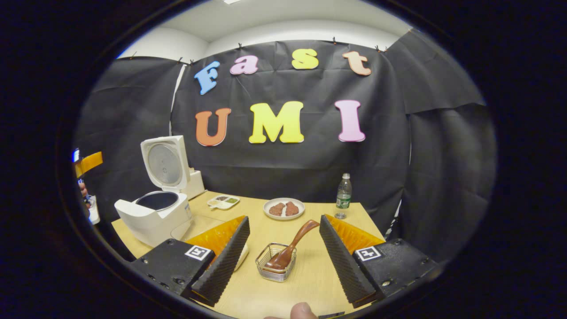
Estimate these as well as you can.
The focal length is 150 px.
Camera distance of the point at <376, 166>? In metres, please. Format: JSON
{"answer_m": 0.788}

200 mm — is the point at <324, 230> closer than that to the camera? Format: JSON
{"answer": true}

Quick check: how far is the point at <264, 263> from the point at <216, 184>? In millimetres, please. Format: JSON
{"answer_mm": 844}

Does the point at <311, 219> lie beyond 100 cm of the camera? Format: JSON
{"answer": false}

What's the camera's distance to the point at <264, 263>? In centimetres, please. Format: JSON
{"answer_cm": 25.8}

